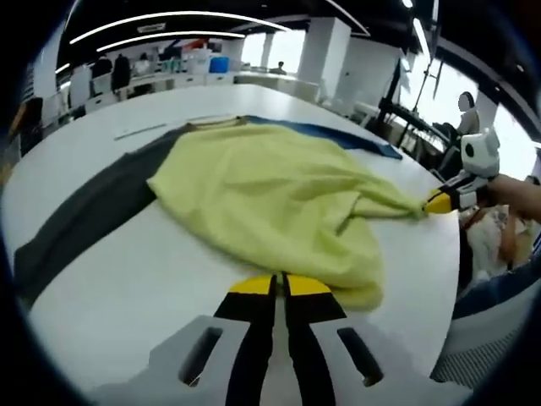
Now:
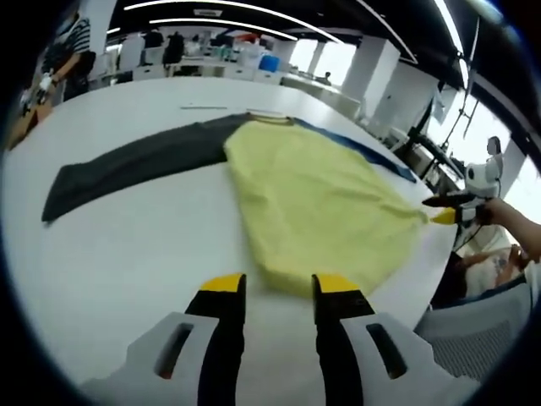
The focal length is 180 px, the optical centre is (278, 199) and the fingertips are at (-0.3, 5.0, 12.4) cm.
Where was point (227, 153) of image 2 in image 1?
[153, 187]
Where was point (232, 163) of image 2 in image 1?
[161, 196]
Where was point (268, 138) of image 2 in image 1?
[208, 148]
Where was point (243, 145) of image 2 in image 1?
[176, 165]
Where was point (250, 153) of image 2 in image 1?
[186, 173]
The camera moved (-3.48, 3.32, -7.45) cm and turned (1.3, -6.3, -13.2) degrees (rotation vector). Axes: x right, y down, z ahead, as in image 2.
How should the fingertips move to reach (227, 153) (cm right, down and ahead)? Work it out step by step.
Same point in image 1: (153, 187)
Lens distortion: too large to triangulate
Depth by eye ≈ 24.4 cm
Right of the camera ≈ -7.2 cm
Down from the camera ≈ -6.5 cm
Offset = (right, down, depth) - fingertips = (-7.2, -6.5, 24.4) - (-0.3, 5.0, 12.4) = (-6.9, -11.5, 12.0) cm
Between the fingers? no
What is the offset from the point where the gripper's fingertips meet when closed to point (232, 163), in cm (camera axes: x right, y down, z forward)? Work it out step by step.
Same point in image 1: (161, 196)
Lens distortion: too large to triangulate
Depth by eye ≈ 23.1 cm
Right of the camera ≈ -6.1 cm
Down from the camera ≈ -4.7 cm
Offset = (right, down, depth) - fingertips = (-6.1, -4.7, 23.1) - (-0.3, 5.0, 12.4) = (-5.8, -9.7, 10.7) cm
Between the fingers? no
